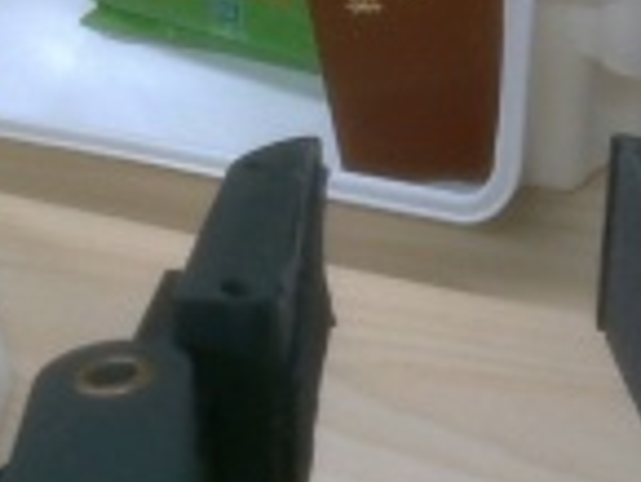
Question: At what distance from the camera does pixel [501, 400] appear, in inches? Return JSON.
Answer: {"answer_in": 9}

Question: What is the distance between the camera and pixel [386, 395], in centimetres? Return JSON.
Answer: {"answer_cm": 23}

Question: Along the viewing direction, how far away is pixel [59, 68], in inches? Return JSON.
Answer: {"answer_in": 13}

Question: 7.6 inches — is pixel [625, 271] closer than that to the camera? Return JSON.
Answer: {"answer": true}

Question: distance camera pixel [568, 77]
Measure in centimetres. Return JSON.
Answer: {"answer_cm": 21}

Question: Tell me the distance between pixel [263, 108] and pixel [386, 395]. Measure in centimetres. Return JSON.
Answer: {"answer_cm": 11}

